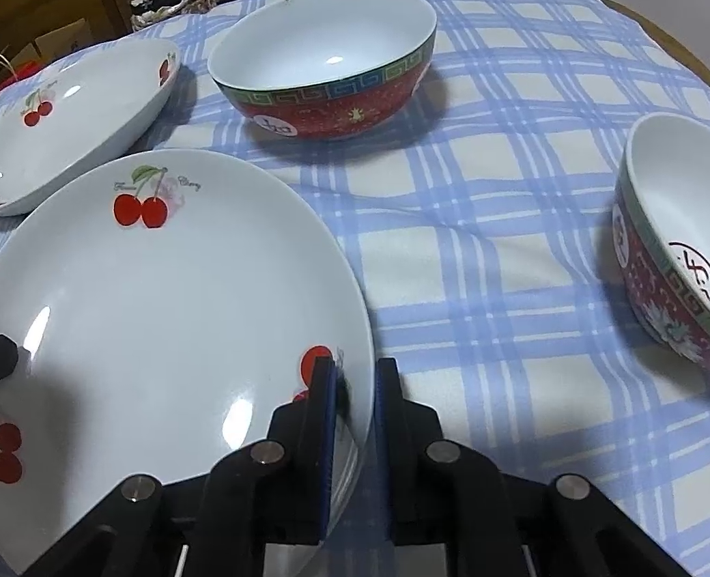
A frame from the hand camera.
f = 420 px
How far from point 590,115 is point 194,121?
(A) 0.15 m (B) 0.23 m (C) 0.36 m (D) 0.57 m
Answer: B
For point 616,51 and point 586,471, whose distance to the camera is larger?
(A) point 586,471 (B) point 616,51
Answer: B
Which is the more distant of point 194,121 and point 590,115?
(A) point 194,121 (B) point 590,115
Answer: A
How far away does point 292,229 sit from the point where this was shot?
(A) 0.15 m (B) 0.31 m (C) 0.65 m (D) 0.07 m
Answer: A
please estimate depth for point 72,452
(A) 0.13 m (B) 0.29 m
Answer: A
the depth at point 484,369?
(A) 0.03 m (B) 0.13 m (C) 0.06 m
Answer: B
